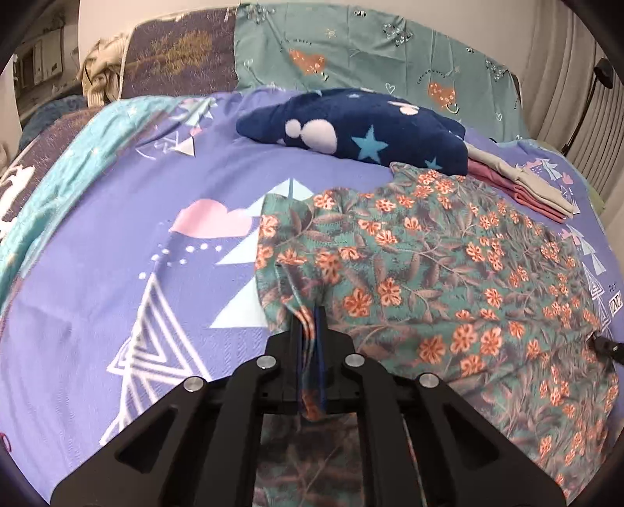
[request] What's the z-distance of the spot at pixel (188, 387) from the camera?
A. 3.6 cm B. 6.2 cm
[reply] B
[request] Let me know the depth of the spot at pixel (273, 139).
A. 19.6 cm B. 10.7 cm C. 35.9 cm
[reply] C
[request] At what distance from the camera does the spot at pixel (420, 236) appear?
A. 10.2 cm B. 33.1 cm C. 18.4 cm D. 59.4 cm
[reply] C
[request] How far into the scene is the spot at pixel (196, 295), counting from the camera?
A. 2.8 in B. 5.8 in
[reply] B
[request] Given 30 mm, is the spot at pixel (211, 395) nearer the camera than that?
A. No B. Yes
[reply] A
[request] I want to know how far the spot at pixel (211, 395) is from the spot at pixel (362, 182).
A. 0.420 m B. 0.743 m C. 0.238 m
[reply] C
